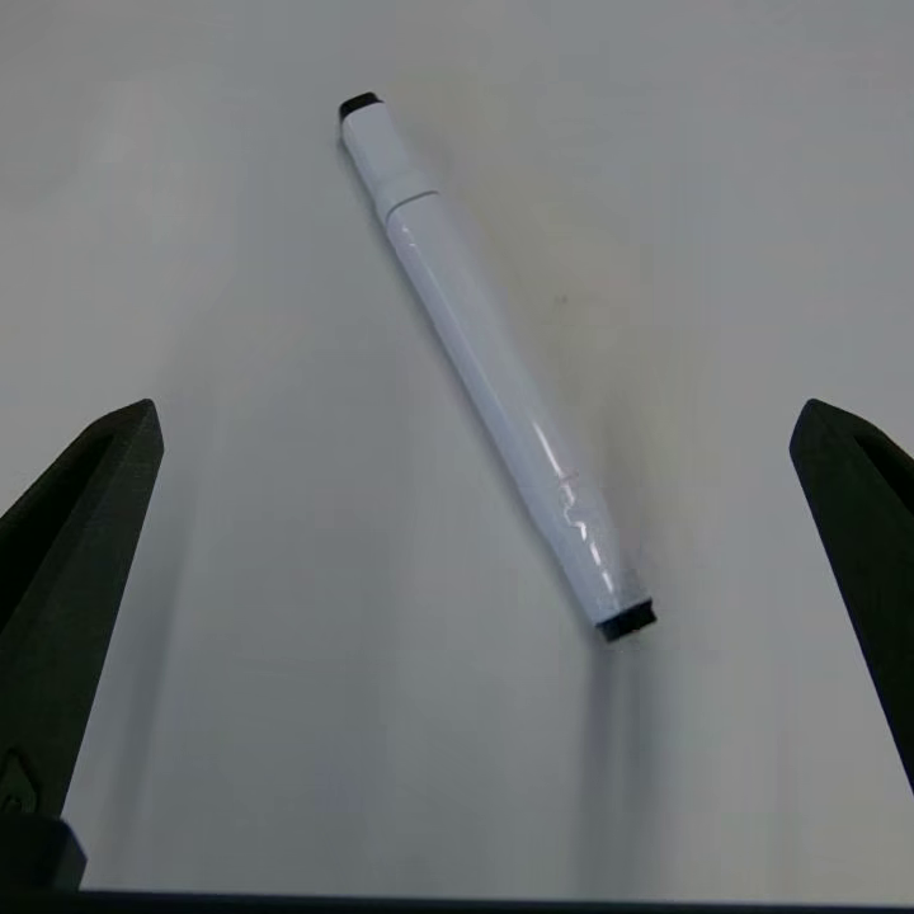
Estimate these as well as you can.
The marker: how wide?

1.7 cm

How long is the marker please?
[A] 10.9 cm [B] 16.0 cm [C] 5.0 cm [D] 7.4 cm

B

